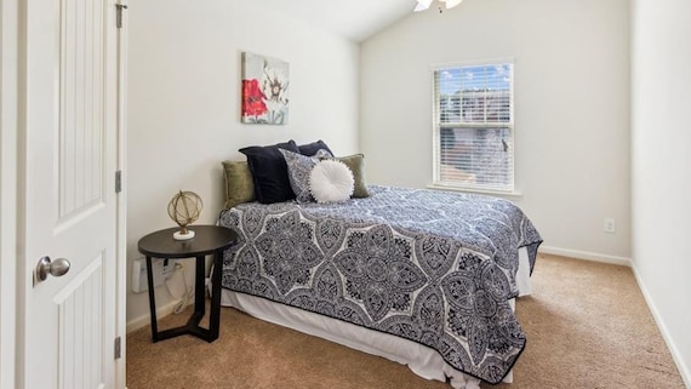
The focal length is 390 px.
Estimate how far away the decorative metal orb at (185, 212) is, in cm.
260.1
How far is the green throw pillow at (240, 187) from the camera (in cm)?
293.0
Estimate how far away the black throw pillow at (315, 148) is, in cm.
360.0
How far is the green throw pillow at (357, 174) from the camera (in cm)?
320.0
